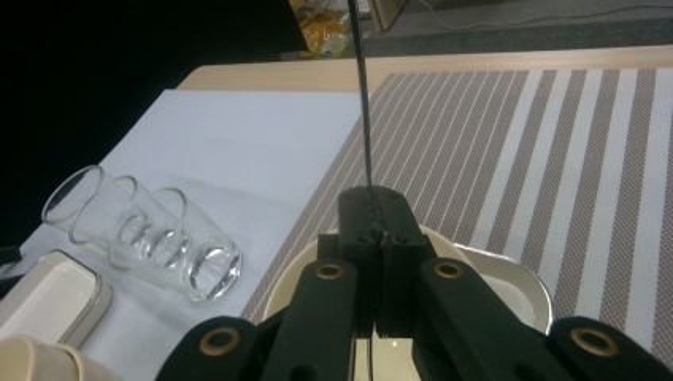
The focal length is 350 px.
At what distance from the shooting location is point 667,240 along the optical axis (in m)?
0.202

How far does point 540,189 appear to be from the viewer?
0.250m

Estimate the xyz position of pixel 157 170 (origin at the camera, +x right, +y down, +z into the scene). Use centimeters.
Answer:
(-24.4, -2.9, 47.2)

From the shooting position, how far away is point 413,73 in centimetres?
38.9

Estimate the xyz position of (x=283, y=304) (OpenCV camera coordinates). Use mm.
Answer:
(-31, 66, 202)

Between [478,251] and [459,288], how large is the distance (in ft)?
0.563

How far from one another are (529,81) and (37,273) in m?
0.576

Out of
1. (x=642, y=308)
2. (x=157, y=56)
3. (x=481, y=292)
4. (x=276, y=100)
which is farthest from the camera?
(x=157, y=56)

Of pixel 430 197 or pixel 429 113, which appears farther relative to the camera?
pixel 429 113

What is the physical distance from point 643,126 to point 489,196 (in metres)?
0.119

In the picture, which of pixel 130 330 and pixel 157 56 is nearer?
pixel 130 330

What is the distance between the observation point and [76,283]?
38.8cm

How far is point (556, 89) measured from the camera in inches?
11.74

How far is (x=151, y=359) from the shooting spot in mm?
293

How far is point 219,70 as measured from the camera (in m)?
0.637

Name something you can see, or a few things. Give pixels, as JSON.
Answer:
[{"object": "stick", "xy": [362, 96]}]

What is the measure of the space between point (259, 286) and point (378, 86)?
27.6 cm

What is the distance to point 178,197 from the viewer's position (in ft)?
0.914
